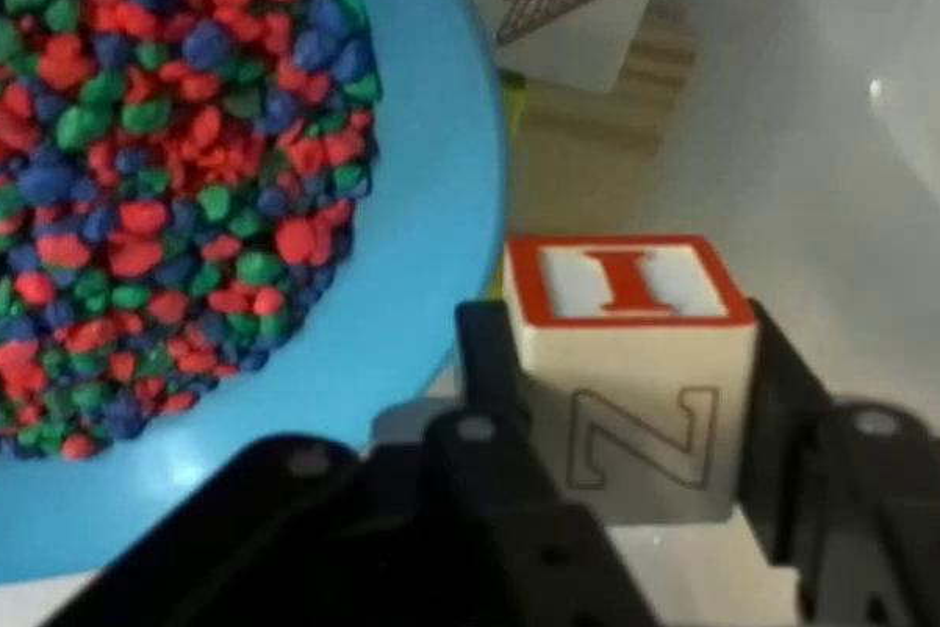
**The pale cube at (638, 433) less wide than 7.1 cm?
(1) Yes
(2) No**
1

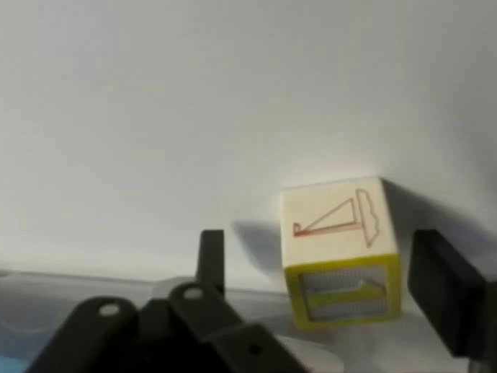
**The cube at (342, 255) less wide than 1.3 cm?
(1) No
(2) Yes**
1

